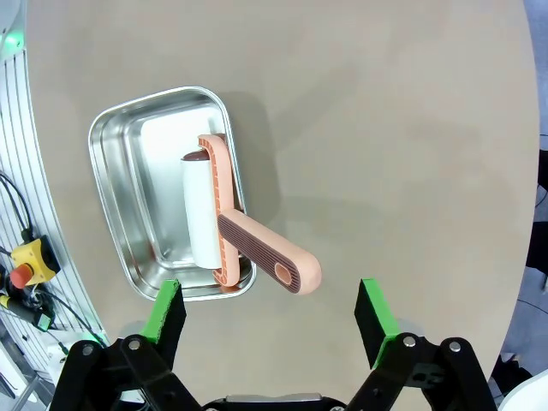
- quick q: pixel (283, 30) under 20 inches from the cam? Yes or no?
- yes
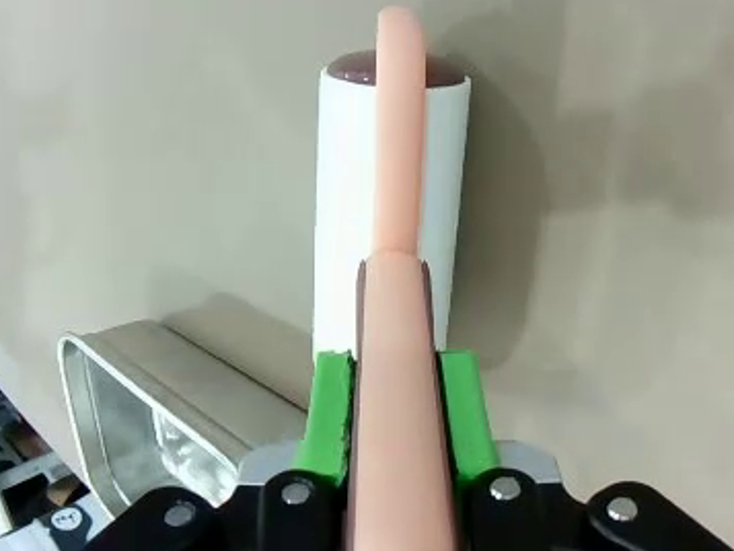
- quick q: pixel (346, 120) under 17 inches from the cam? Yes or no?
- yes
